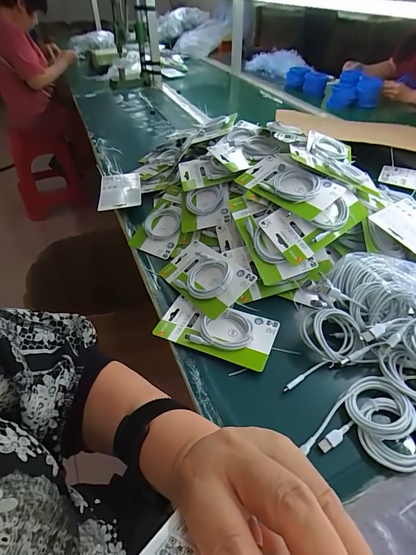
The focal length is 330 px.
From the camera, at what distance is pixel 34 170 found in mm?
2402

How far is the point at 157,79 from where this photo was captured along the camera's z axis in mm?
1785

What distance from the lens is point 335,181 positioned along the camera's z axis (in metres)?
0.599

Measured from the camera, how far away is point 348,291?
1.698 ft

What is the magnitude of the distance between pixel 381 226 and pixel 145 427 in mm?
512

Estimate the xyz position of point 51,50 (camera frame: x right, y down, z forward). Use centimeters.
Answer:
(-93.1, -134.7, 198.7)

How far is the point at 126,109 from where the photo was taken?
1510 mm

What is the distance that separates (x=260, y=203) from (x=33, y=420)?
0.477 meters

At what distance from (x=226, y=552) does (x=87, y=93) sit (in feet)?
7.012

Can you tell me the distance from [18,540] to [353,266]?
0.493 meters

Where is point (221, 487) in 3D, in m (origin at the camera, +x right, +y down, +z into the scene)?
(0.006, 0.091, 0.145)

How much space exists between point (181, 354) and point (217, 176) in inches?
14.98

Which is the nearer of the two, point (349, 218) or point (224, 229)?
point (349, 218)

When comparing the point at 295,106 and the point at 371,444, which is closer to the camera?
the point at 371,444

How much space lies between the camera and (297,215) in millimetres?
567

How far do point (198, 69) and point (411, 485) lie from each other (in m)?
2.524

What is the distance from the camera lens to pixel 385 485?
370mm

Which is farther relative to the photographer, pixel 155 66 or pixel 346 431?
pixel 155 66

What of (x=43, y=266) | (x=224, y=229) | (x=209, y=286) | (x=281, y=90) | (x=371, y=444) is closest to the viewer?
(x=371, y=444)

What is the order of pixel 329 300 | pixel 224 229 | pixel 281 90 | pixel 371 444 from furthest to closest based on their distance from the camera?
pixel 281 90 → pixel 224 229 → pixel 329 300 → pixel 371 444

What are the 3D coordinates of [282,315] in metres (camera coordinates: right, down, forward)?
(0.124, 0.063, 0.554)

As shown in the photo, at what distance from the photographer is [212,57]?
200.3cm

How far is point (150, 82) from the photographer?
5.873 feet
